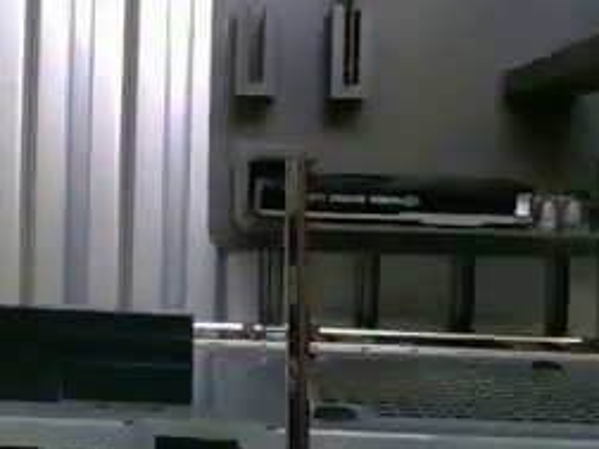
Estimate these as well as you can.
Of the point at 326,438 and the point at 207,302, the point at 326,438 is higher.
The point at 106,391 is 15.6 centimeters above the table.
